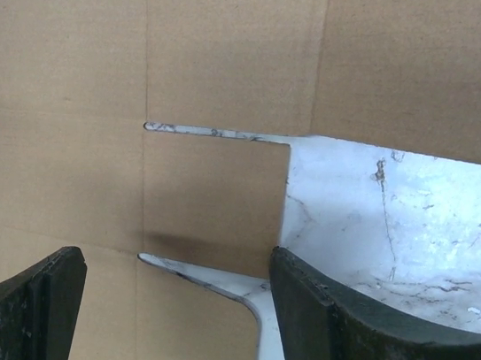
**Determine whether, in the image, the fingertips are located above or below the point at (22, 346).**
In the image, the fingertips are above the point at (22, 346).

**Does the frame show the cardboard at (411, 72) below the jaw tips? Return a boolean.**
False.

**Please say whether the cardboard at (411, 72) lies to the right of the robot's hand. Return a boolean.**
true

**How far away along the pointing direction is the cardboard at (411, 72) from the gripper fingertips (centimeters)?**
To be level with the cardboard at (411, 72), the gripper must still advance 2.7cm.

